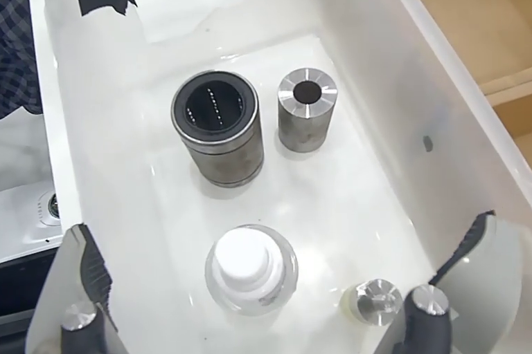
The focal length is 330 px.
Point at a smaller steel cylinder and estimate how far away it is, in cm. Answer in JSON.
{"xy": [307, 109], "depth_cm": 20.8}
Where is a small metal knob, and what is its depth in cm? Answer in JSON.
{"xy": [377, 299], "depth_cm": 17.4}
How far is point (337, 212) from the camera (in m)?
0.240
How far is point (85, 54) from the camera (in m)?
0.221
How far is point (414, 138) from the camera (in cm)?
20.6
